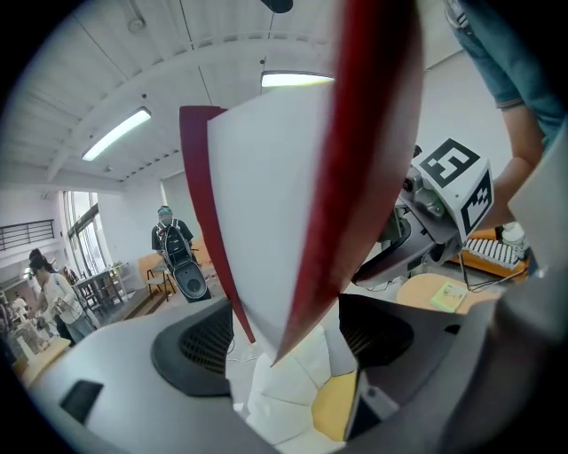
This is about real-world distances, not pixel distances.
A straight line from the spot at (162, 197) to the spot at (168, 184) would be 0.3m long.
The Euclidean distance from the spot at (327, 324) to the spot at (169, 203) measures 3.5m.
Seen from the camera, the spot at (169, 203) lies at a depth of 2.4m.
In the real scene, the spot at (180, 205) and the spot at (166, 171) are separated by 0.8m, point to point.
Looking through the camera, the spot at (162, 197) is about 2.3m away.
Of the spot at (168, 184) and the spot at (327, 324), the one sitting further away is the spot at (168, 184).
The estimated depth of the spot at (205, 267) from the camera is 2.4m.
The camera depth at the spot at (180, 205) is 2.5m.
